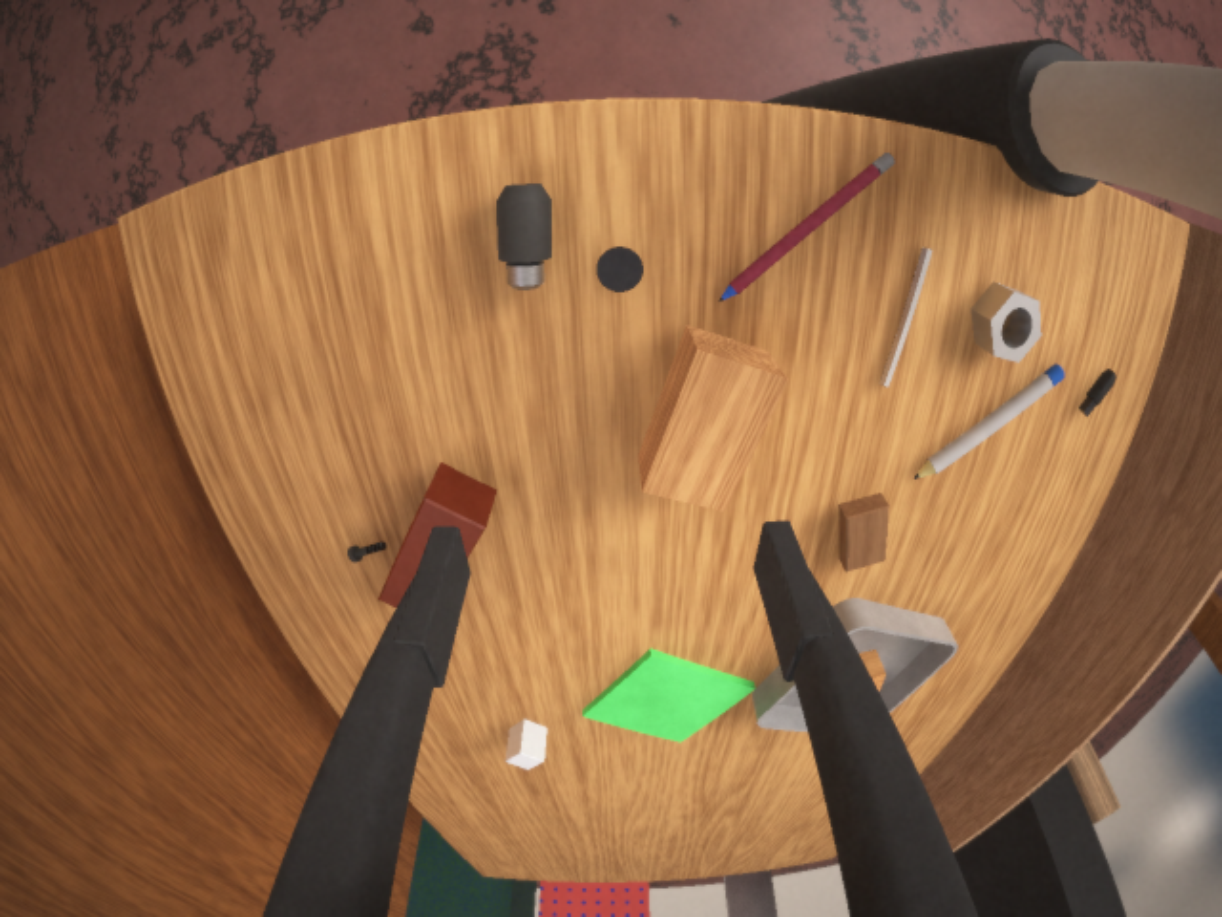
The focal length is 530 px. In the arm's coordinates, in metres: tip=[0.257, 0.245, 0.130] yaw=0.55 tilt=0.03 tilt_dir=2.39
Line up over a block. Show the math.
Block: at (709, 419)
Spot straight below the gripper: (610, 345)
Offset right in the image ≈ 0.046 m
Offset up in the image ≈ -0.023 m
Image right, in the arm's axes = (cos(yaw), sin(yaw)) = (cos(0.55), sin(0.55)) = (0.853, 0.523)
Image up, in the arm's axes = (-sin(yaw), cos(yaw)) = (-0.523, 0.853)
Move = offset right · image right + offset up · image up = 0.046 · (0.853, 0.523) + (-0.023) · (-0.523, 0.853) = (0.051, 0.004) m
Goal = tip + move = (0.257, 0.245) + (0.051, 0.004) = (0.308, 0.249) m
Length of the move = √(0.051² + 0.004²) = 0.051 m
Already lined up (within 0.02 m)? 0.051 ≥ 0.02, so no
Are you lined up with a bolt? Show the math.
Bolt: at (363, 551)
Spot straight below the gripper: (610, 345)
Offset right in the image ≈ -0.167 m
Offset up in the image ≈ -0.131 m
Image right, in the arm's axes = (cos(yaw), sin(yaw)) = (cos(0.55), sin(0.55)) = (0.853, 0.523)
Image up, in the arm's axes = (-sin(yaw), cos(yaw)) = (-0.523, 0.853)
Move = offset right · image right + offset up · image up = -0.167 · (0.853, 0.523) + (-0.131) · (-0.523, 0.853) = (-0.074, -0.199) m
Goal = tip + move = (0.257, 0.245) + (-0.074, -0.199) = (0.183, 0.046) m
Length of the move = √((-0.074)² + (-0.199)²) = 0.212 m
Lined up (within 0.02 m)? 0.212 ≥ 0.02, so no
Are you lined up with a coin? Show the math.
Coin: at (619, 270)
Spot straight below the gripper: (610, 345)
Offset right in the image ≈ 0.005 m
Offset up in the image ≈ 0.039 m
Image right, in the arm's axes = (cos(yaw), sin(yaw)) = (cos(0.55), sin(0.55)) = (0.853, 0.523)
Image up, in the arm's axes = (-sin(yaw), cos(yaw)) = (-0.523, 0.853)
Move = offset right · image right + offset up · image up = 0.005 · (0.853, 0.523) + 0.039 · (-0.523, 0.853) = (-0.016, 0.036) m
Goal = tip + move = (0.257, 0.245) + (-0.016, 0.036) = (0.241, 0.281) m
Length of the move = √((-0.016)² + 0.036²) = 0.039 m
Lined up (within 0.02 m)? 0.039 ≥ 0.02, so no
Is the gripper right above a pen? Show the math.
Pen: at (808, 226)
Spot straight below the gripper: (610, 345)
Offset right in the image ≈ 0.094 m
Offset up in the image ≈ 0.065 m
Image right, in the arm's axes = (cos(yaw), sin(yaw)) = (cos(0.55), sin(0.55)) = (0.853, 0.523)
Image up, in the arm's axes = (-sin(yaw), cos(yaw)) = (-0.523, 0.853)
Move = offset right · image right + offset up · image up = 0.094 · (0.853, 0.523) + 0.065 · (-0.523, 0.853) = (0.046, 0.105) m
Goal = tip + move = (0.257, 0.245) + (0.046, 0.105) = (0.303, 0.350) m
Length of the move = √(0.046² + 0.105²) = 0.115 m
Lined up (within 0.02 m)? 0.115 ≥ 0.02, so no
